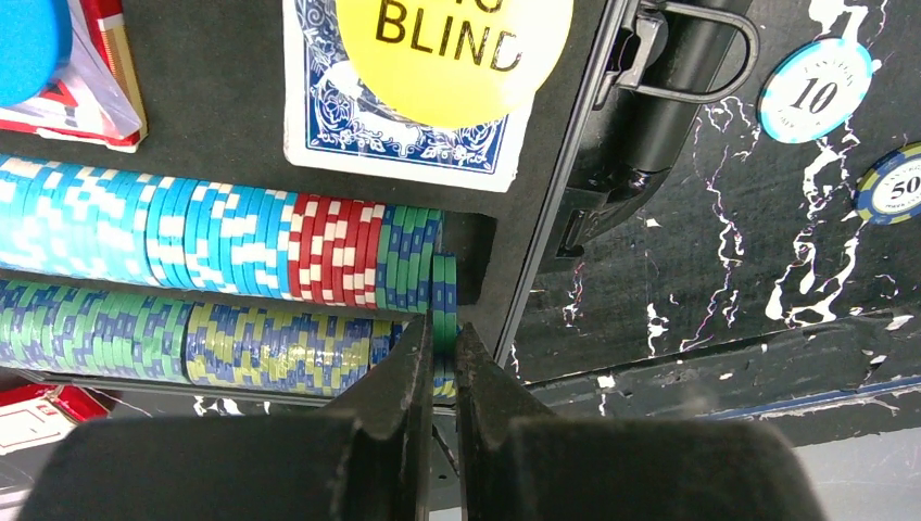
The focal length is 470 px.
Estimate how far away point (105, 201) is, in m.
0.137
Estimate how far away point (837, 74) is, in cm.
17.7
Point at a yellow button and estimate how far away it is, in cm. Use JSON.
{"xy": [452, 59], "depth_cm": 10.3}
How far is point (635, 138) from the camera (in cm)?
17.2
